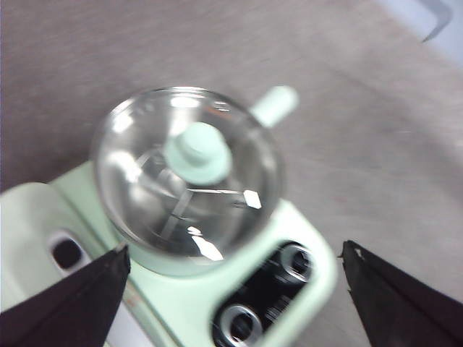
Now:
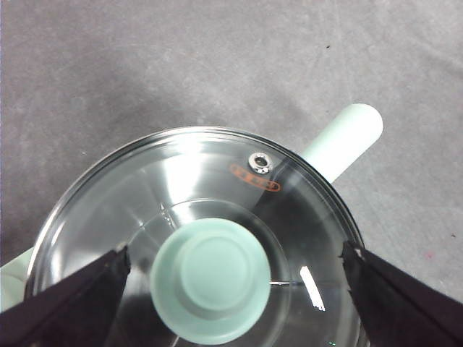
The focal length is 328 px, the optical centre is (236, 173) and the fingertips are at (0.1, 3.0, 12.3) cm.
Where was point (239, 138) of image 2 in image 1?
[207, 94]
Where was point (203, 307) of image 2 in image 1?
[197, 156]
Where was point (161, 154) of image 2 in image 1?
[165, 100]
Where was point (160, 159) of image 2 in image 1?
[163, 103]
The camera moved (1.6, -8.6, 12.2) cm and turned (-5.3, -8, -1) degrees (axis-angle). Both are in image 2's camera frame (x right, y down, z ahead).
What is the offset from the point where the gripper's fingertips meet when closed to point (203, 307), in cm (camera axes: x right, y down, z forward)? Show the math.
Match in image 1: (197, 156)
Lens distortion: small
Corrected for the turn = (197, 156) rotated by (5.3, 8, 1) degrees = (243, 125)
Shift in y = 125 - 307 = -182 px
Pixels from centre = 125 - 173 = -48 px
Depth = (focal length × move down - pixels from centre × move ahead) / shift = (328 × (-8.6) - (-48) × 12.2) / (-182) = (-2820.8 - (-585.6)) / (-182) = -2235.2 / (-182) = 12.3 cm
Right of the camera = (x - centre x) × depth / focal length = (203 - 236) × 12.3 / 328 = -1.2 cm
Down from the camera = (y - centre y) × depth / focal length = (307 - 173) × 12.3 / 328 = 5.0 cm
Offset = (right, down, depth) - fingertips = (-1.2, 5.0, 12.3) - (0.1, 3.0, 12.3) = (-1.3, 2.0, 0.0) cm
If I closed now, would that point be between the fingertips? no
